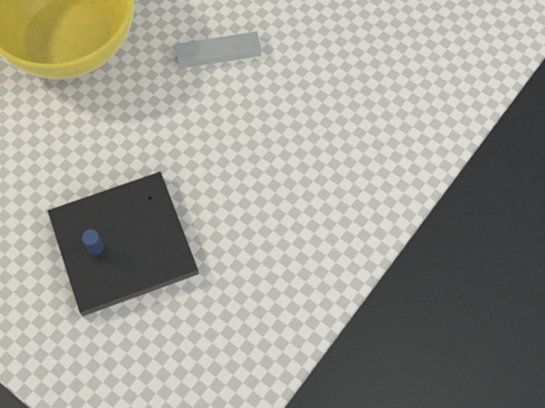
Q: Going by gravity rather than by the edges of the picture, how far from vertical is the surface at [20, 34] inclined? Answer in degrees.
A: 42 deg
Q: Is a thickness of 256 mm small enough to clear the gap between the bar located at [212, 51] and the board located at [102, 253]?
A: No
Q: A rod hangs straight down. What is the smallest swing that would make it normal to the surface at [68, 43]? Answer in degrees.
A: 0 deg
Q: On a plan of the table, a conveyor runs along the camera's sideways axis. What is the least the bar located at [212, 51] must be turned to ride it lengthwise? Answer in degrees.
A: 11 deg
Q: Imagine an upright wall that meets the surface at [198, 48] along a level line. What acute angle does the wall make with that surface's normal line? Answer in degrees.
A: 0 deg
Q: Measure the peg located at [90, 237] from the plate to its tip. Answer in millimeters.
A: 31 mm
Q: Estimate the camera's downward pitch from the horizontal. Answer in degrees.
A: 68 deg
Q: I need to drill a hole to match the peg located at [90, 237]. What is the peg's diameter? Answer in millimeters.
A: 16 mm
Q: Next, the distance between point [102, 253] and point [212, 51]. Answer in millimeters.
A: 267 mm
